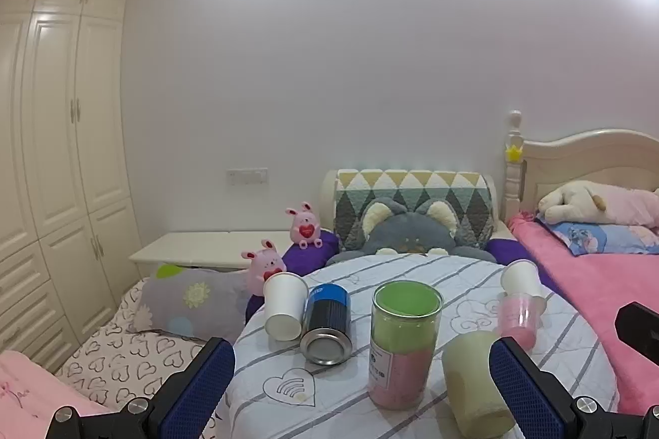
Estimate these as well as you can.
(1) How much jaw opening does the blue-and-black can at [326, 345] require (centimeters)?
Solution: 5.8cm
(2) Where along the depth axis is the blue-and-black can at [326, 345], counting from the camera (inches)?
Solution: 14.3in
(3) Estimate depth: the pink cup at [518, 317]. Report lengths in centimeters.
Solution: 36.3cm
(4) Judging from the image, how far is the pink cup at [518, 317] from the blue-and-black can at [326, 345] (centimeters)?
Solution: 25.1cm
